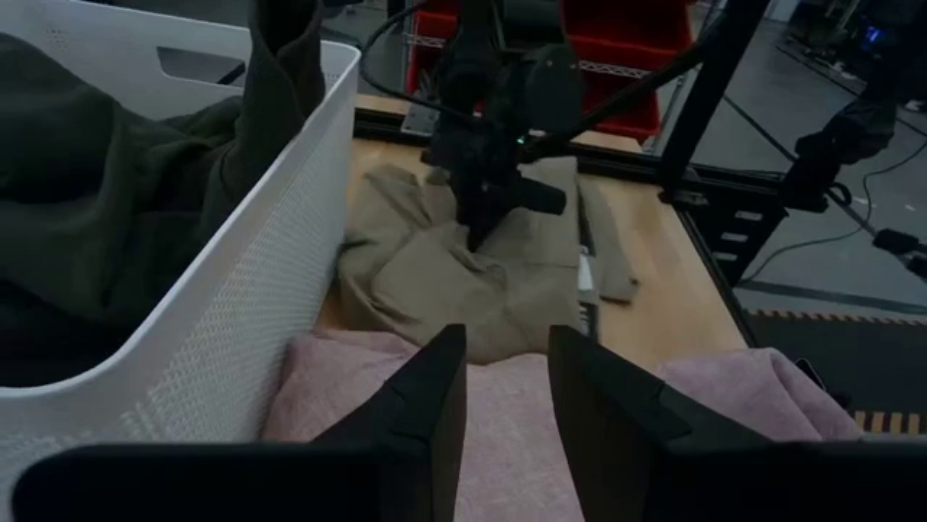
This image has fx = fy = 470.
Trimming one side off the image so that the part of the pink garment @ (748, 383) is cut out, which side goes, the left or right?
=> right
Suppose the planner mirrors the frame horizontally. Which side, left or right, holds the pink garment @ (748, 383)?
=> left
